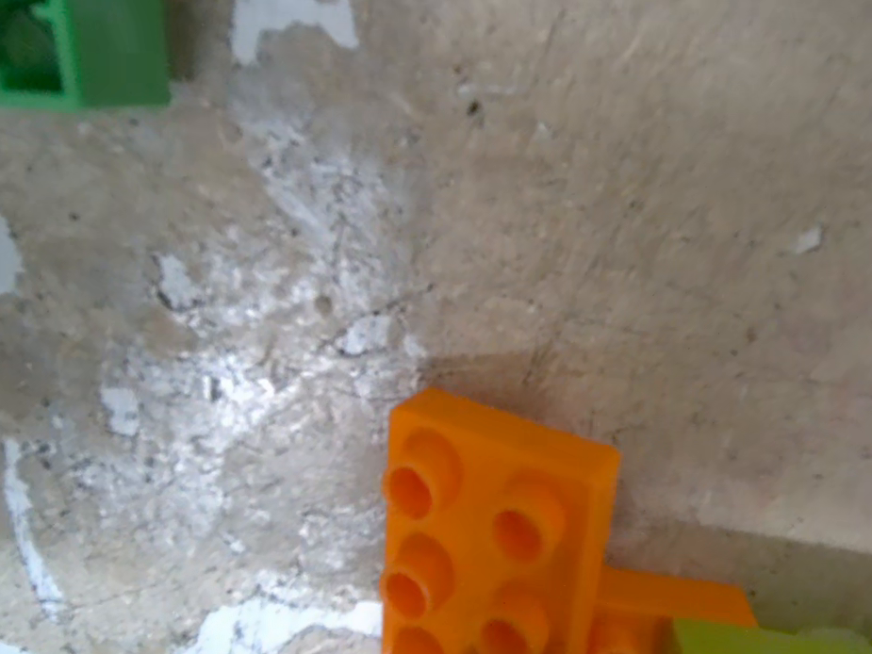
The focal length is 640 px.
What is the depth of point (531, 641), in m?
0.09
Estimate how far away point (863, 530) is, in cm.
10.9
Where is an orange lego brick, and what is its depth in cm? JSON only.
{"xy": [496, 488], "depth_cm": 8.8}
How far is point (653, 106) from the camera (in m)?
0.08
